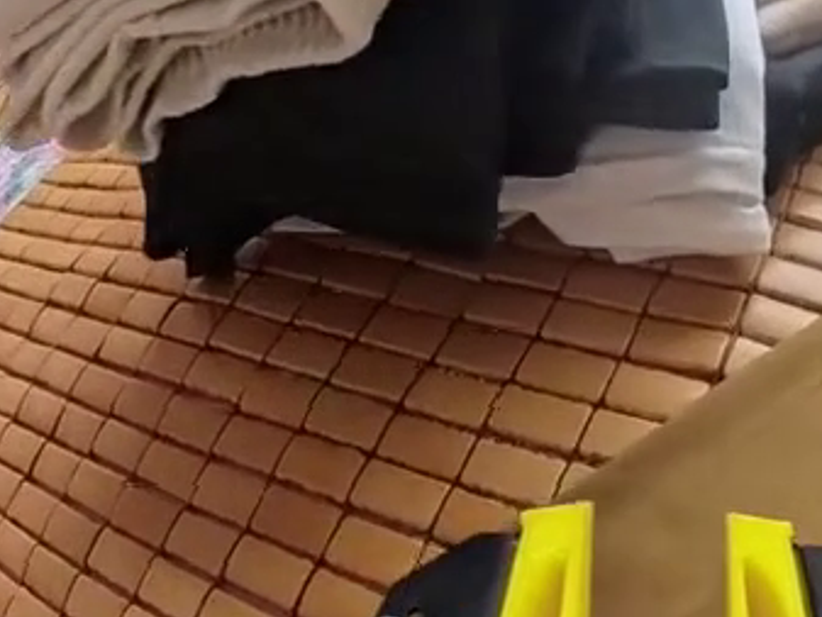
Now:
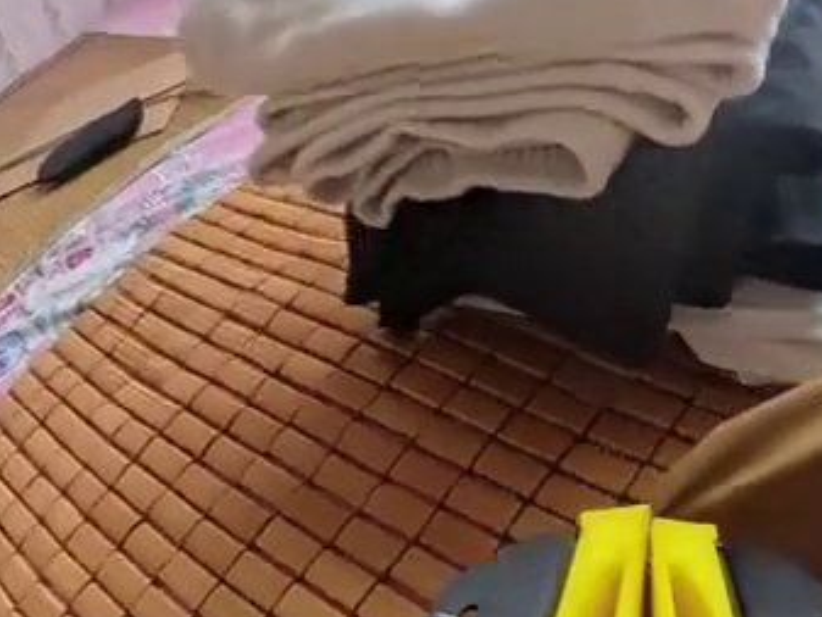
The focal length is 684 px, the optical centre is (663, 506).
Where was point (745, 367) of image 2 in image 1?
[619, 240]
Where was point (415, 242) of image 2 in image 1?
[190, 167]
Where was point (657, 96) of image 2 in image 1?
out of view
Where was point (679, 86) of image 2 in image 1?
out of view
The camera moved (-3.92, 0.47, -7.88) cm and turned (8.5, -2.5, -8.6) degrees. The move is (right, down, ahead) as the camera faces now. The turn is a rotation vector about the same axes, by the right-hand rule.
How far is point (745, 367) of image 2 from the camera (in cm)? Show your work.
In image 1: (619, 240)
Lens distortion: too large to triangulate
Estimated depth ≈ 39.5 cm
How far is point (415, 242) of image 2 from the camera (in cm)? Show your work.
In image 1: (190, 167)
Lens distortion: too large to triangulate
Estimated depth ≈ 36.9 cm
